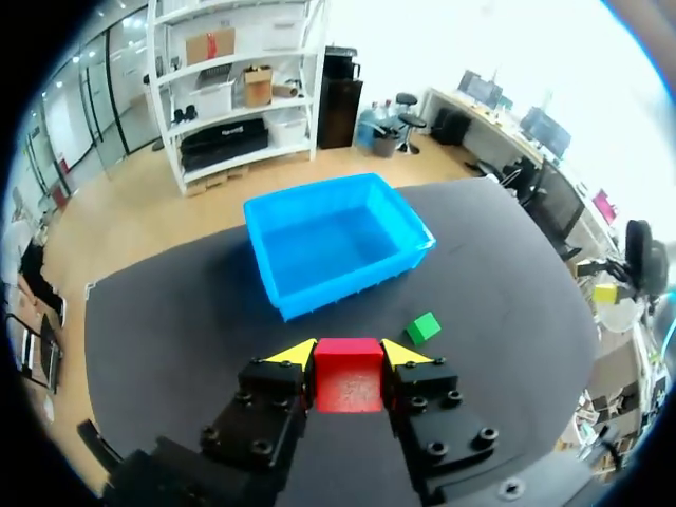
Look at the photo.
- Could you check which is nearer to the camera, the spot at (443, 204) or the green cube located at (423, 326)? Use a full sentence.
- For the spot at (443, 204) versus the green cube located at (423, 326), closer to the camera is the green cube located at (423, 326).
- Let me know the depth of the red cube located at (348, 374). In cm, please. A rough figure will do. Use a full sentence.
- Along the camera's viewing axis, the red cube located at (348, 374) is 9 centimeters out.
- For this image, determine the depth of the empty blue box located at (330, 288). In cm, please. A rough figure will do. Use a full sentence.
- The camera is separated from the empty blue box located at (330, 288) by 24 centimeters.
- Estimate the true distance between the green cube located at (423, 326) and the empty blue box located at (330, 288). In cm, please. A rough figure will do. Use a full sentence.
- A straight line from the green cube located at (423, 326) to the empty blue box located at (330, 288) would be 13 centimeters long.
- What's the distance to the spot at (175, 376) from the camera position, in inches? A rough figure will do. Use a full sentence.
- Looking through the camera, the spot at (175, 376) is about 8 inches away.
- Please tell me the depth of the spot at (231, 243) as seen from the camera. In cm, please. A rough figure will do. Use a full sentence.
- From the lens, the spot at (231, 243) is about 33 centimeters away.
